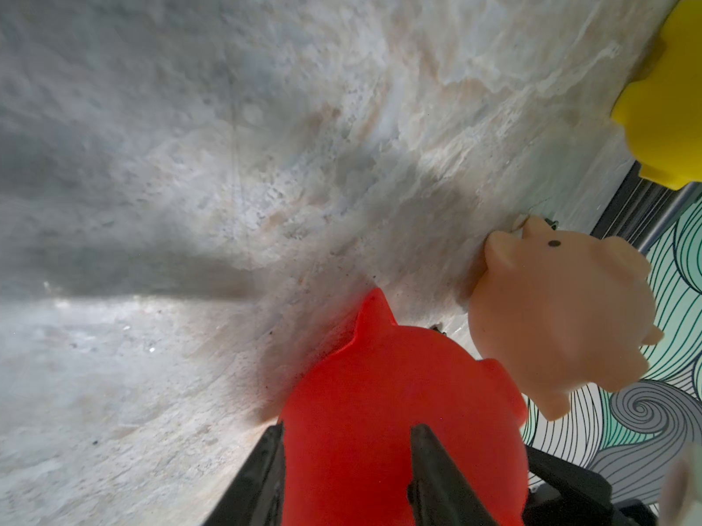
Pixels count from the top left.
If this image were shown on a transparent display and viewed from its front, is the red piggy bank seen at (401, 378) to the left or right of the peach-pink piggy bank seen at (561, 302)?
left
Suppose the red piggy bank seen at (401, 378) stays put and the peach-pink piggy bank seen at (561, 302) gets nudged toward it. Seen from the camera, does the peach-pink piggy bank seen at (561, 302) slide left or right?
left
